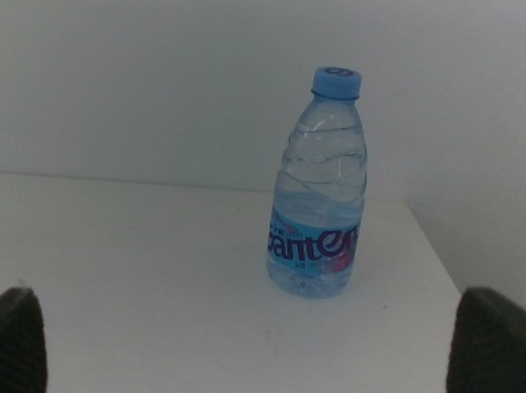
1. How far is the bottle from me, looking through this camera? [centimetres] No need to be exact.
Approximately 44 centimetres.
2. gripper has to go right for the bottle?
Yes.
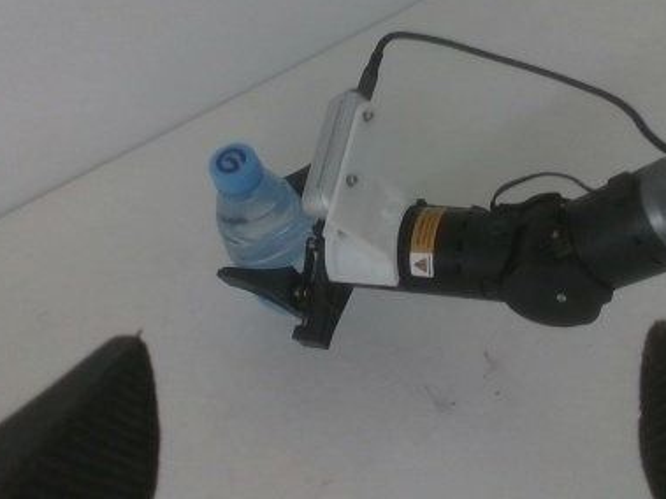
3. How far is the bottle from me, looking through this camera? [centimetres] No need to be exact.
Approximately 50 centimetres.
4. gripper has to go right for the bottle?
No.
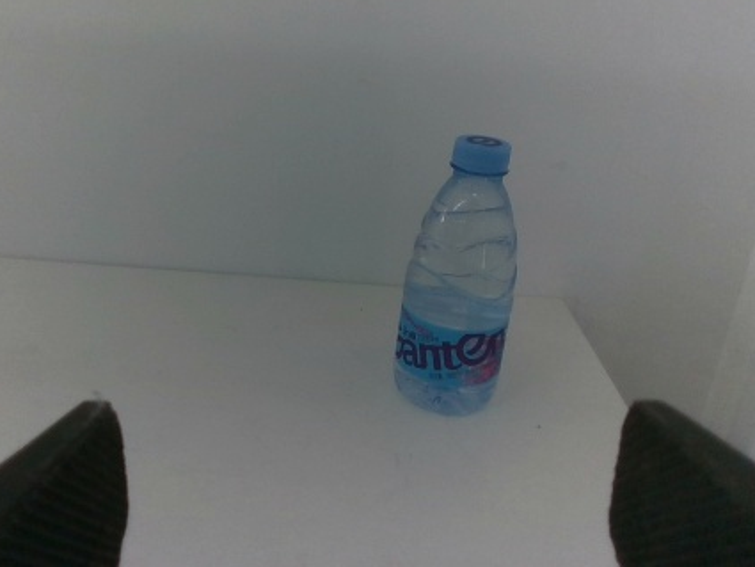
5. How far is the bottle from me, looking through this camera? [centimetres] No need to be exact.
Approximately 44 centimetres.
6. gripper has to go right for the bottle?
Yes.
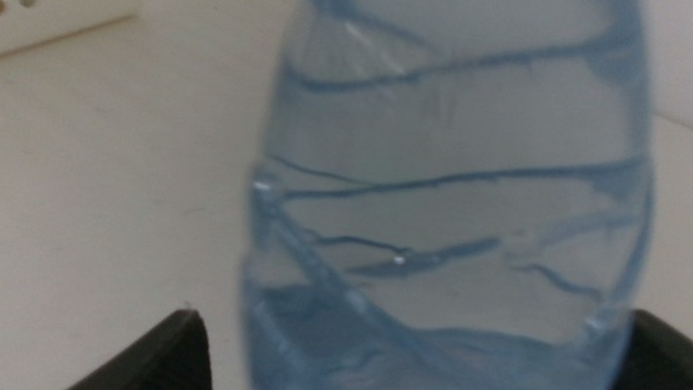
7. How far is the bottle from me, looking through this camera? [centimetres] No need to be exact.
Approximately 23 centimetres.
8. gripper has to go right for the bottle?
Yes.
